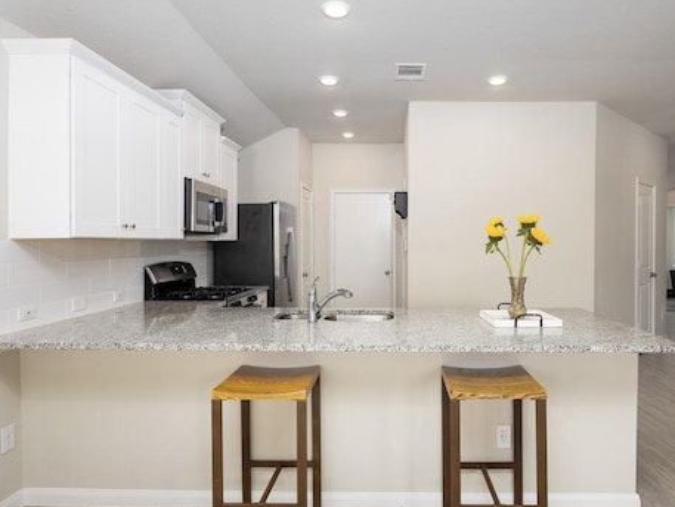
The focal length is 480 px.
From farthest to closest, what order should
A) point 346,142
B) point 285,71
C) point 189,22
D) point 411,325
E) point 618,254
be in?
point 346,142, point 618,254, point 285,71, point 189,22, point 411,325

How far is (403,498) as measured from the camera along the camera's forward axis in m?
2.29

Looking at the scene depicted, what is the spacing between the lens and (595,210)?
3.90m

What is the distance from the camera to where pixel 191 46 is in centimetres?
290

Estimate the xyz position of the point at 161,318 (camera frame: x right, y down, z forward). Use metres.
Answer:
(-0.92, 0.34, 2.62)

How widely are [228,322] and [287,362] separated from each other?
0.34 meters

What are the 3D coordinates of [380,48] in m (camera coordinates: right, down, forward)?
(0.27, -1.27, 2.91)

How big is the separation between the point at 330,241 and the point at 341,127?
4.83 feet

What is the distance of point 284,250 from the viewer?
4648 millimetres

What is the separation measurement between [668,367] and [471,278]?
2.39 m

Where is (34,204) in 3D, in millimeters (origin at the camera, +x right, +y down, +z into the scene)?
(-1356, -222, 2294)

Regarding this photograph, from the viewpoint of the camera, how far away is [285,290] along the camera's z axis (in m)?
4.64

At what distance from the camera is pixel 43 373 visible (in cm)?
248

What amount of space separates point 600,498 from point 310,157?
15.2 feet

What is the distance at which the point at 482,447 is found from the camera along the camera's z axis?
2.27 m

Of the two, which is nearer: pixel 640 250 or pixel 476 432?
pixel 476 432

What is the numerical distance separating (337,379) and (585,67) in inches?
104

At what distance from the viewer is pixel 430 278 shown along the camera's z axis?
4040 millimetres

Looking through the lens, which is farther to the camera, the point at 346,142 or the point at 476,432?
the point at 346,142

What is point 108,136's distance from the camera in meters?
2.49

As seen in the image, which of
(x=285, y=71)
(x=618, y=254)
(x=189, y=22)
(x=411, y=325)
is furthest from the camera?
(x=618, y=254)

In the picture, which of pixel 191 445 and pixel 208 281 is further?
pixel 208 281

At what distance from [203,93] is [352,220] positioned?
2.65m
